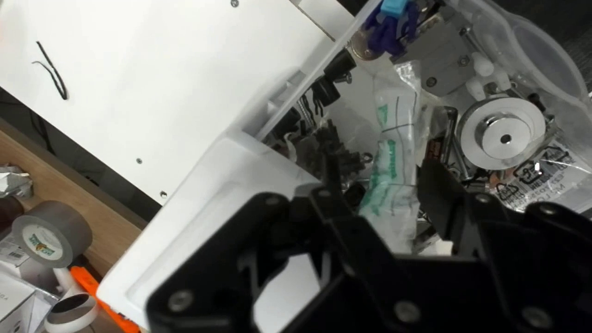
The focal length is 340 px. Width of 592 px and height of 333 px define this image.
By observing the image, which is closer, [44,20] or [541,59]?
[541,59]

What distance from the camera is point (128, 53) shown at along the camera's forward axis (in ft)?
1.077

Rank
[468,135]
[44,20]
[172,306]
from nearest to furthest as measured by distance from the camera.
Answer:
[172,306], [468,135], [44,20]

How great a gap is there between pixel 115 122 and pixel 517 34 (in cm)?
36.4

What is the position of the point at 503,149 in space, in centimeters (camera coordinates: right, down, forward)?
(11.4, -1.1, 18.7)

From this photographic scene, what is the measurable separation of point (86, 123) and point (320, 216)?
0.362 m

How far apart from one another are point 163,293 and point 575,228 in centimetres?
11.6

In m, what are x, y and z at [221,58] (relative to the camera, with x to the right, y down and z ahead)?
(-0.070, -0.101, 0.313)

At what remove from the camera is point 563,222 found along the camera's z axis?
0.103 meters

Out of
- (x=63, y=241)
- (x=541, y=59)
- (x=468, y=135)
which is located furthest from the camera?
(x=63, y=241)

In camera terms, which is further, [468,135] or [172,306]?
[468,135]

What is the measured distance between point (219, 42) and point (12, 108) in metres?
1.116

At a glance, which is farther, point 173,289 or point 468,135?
point 468,135

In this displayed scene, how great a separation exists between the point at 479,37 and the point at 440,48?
1.8 cm

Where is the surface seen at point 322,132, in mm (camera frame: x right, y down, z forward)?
(16, -23, 215)

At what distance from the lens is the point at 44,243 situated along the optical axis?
1.730 feet

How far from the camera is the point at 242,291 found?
8.1 cm

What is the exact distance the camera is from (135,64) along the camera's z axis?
332mm

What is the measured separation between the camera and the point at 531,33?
0.152 metres

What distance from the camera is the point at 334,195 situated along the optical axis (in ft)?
0.405

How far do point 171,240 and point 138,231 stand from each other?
16.35 inches

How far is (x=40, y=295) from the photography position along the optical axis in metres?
0.551

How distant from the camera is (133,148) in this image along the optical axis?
0.376 metres
